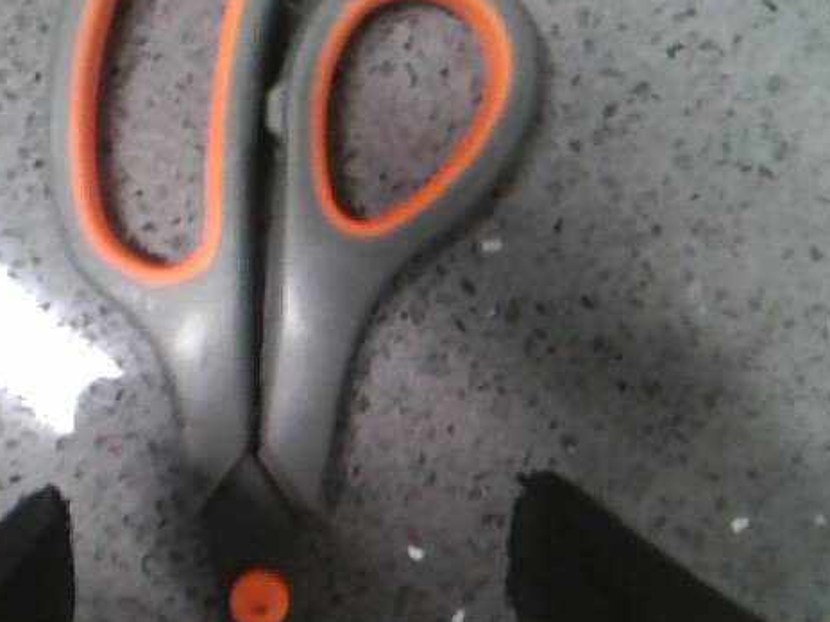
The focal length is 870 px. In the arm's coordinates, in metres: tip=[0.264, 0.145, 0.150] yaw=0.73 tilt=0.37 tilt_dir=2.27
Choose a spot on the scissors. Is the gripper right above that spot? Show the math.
Scissors: at (251, 320)
Spot straight below the gripper: (301, 501)
Error right in the image ≈ -0.007 m
Error up in the image ≈ 0.031 m
Image right, in the arm's axes = (cos(yaw), sin(yaw)) = (cos(0.73), sin(0.73)) = (0.745, 0.667)
Image up, in the arm's axes = (-sin(yaw), cos(yaw)) = (-0.667, 0.745)
Move = error right × image right + error up × image up = -0.007 × (0.745, 0.667) + 0.031 × (-0.667, 0.745) = (-0.026, 0.018) m
New position = tip + move = (0.264, 0.145) + (-0.026, 0.018) = (0.238, 0.163) m
Distance to move = √((-0.026)² + 0.018²) = 0.032 m
Lined up (within 0.02 m)? 0.032 ≥ 0.02, so no
